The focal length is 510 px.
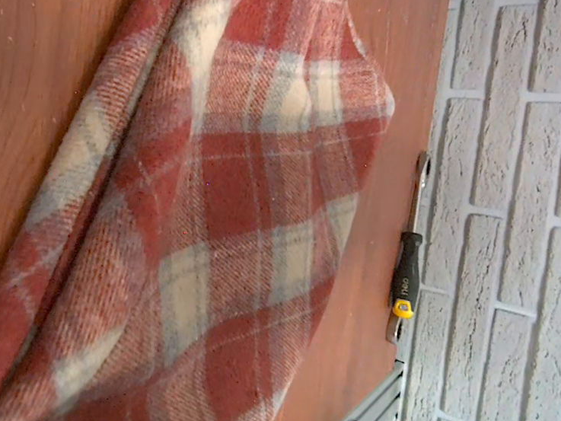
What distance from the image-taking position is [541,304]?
29.44 inches

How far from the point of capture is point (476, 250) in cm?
77.6

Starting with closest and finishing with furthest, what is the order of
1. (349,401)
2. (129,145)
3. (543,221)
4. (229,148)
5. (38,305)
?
(38,305), (129,145), (229,148), (349,401), (543,221)

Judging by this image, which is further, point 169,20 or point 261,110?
point 261,110

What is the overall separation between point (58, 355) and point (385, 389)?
0.627 meters

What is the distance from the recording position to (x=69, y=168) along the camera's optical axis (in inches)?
6.85

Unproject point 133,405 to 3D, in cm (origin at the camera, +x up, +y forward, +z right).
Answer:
(-8.1, 22.6, -6.7)

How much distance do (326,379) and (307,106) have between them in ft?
0.850

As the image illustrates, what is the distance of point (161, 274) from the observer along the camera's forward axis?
24.5 centimetres

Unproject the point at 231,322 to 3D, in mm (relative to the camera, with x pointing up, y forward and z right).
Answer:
(-59, 297, -31)

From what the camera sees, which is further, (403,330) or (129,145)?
(403,330)

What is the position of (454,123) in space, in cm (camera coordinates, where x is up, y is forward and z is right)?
(11.7, 78.0, 23.1)

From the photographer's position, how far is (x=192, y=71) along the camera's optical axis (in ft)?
0.689

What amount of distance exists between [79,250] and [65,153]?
3.4 centimetres

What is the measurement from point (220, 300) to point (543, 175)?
0.588 meters

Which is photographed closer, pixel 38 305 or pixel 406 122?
pixel 38 305

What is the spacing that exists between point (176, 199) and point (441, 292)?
61.8cm

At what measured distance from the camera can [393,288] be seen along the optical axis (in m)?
0.682

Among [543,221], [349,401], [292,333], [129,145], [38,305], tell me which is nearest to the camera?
[38,305]

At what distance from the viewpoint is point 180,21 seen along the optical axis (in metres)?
0.205

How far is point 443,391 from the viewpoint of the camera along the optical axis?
80.0cm

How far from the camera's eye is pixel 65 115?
178 millimetres

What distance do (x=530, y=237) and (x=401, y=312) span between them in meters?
0.204
